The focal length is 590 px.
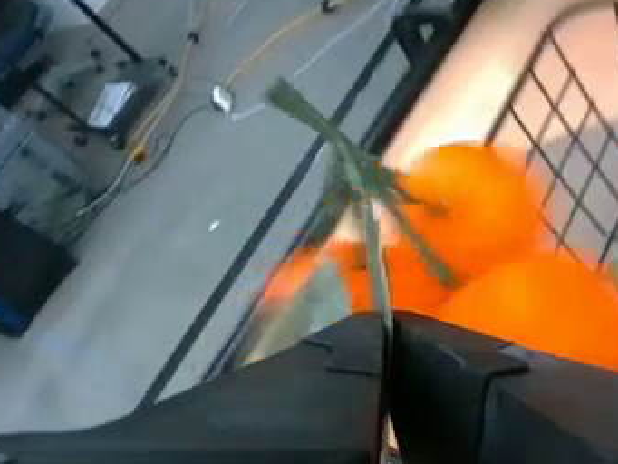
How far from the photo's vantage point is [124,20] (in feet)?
13.557

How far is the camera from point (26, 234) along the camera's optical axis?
223.1 centimetres

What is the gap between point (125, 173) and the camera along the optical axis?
2663mm

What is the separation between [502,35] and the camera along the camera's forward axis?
1.868ft

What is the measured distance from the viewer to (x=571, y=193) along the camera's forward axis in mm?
413

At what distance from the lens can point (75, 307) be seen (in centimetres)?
224.0

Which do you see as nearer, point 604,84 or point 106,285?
point 604,84

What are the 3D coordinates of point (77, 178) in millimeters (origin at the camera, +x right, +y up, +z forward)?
(-1006, 232, 2586)

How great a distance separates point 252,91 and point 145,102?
27.48 inches

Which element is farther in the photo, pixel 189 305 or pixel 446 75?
pixel 189 305

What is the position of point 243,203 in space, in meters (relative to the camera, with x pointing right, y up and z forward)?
(-0.220, 0.095, 2.015)

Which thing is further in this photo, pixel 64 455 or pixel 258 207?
pixel 258 207

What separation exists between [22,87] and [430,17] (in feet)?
10.046

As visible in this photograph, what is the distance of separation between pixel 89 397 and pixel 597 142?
1.792m

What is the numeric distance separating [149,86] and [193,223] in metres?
1.109

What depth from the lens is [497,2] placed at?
60.4cm

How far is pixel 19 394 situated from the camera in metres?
2.103
